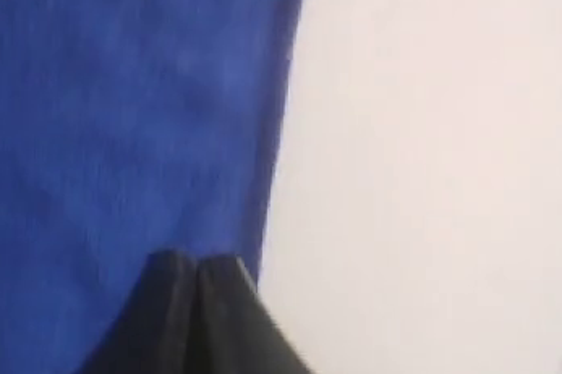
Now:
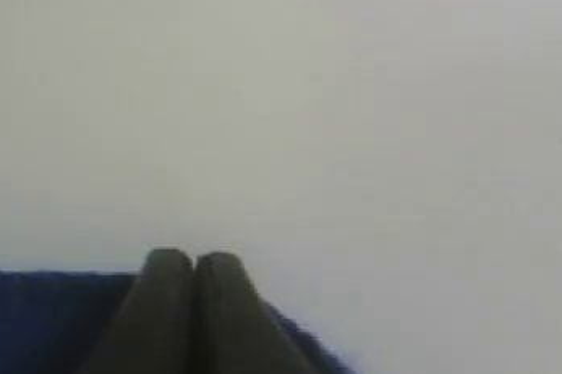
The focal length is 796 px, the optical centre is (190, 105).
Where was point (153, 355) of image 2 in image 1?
on the gripper
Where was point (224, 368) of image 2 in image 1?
on the gripper
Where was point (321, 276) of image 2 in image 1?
out of view
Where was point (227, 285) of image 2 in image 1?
on the gripper
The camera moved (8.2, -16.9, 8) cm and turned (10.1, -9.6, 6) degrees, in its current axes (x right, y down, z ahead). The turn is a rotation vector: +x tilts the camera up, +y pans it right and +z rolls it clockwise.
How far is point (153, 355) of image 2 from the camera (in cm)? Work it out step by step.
In image 1: it moves with the camera, so can't triangulate
Depth by eye ≈ 8.6 cm
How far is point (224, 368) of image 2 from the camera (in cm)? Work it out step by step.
In image 1: it moves with the camera, so can't triangulate
Depth by eye ≈ 8.5 cm
